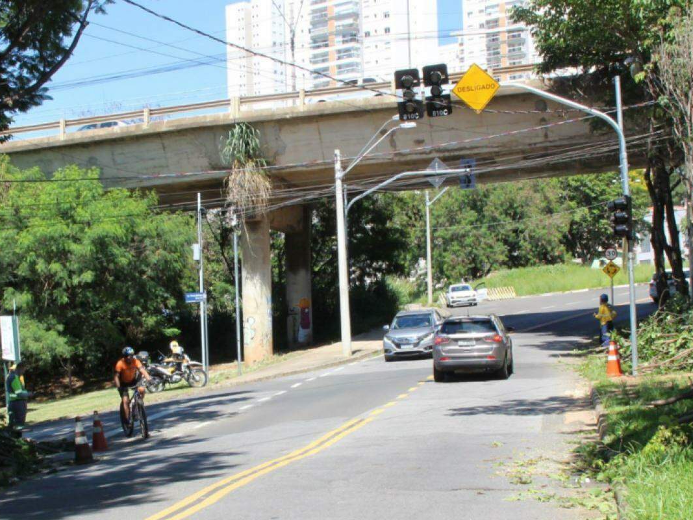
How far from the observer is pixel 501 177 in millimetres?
36196

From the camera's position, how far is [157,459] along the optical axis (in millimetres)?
12729

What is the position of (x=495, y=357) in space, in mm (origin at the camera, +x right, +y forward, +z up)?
(3560, 19941, -2314)

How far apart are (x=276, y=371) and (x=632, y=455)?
20.9 m

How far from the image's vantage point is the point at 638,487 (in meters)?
7.32

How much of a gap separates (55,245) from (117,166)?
425 centimetres

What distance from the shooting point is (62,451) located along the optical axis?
1459 cm

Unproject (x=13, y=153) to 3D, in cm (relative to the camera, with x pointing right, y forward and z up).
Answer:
(-1385, 3492, 442)

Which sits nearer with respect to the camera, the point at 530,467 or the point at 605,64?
the point at 530,467

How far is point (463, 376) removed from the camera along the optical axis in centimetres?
2190

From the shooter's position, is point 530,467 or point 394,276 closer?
point 530,467

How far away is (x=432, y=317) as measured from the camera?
96.8ft

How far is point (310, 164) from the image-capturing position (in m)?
32.2

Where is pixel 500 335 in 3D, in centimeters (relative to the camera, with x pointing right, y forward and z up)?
(374, 2032, -182)

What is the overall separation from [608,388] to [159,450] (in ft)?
27.1

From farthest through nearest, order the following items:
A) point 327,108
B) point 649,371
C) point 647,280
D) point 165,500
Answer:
point 647,280 → point 327,108 → point 649,371 → point 165,500

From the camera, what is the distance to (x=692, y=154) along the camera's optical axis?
71.6 ft

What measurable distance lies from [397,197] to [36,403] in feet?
77.2

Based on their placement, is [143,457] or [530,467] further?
[143,457]

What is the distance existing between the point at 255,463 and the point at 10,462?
159 inches

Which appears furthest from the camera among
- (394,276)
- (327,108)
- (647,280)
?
(647,280)

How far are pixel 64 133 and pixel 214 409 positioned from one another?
18.5m

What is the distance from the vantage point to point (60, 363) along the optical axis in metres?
35.5
